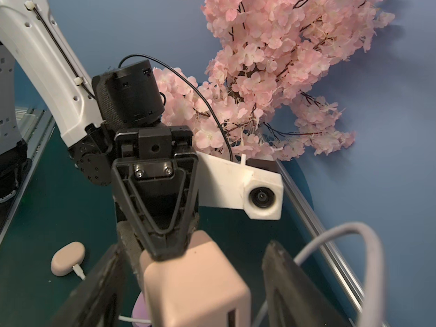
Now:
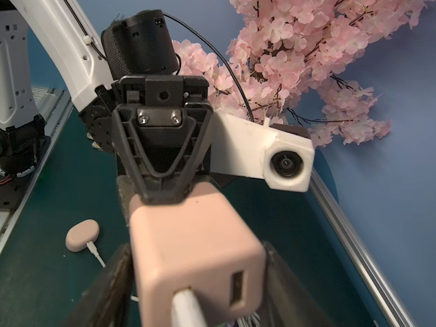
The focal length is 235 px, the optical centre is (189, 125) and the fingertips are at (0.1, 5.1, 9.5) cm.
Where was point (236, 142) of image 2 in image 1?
[219, 179]
